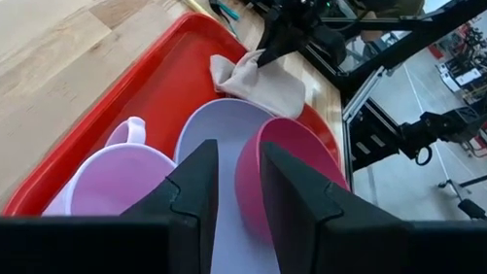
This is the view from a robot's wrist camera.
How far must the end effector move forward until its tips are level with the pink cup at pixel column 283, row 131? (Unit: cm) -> Roughly 24.2 cm ahead of the tips.
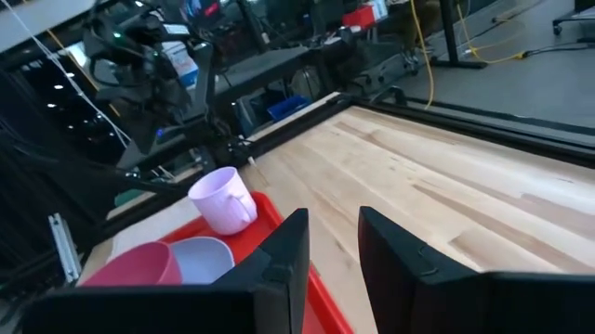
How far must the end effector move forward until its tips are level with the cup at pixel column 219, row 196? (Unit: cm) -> Roughly 31.5 cm ahead of the tips.
